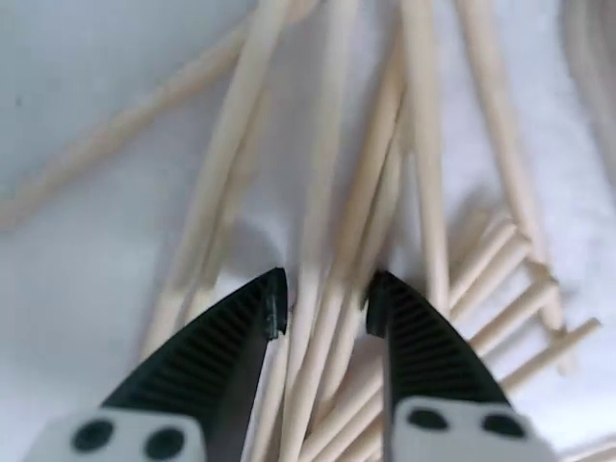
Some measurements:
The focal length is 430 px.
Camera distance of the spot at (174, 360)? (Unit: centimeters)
About 9.4cm.
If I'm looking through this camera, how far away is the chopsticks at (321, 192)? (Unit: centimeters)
About 11.1cm.
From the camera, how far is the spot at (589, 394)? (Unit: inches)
About 5.3in.
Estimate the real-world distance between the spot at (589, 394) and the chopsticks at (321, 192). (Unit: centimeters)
About 10.5cm.
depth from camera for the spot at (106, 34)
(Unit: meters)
About 0.094m.
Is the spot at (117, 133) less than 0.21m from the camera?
Yes.
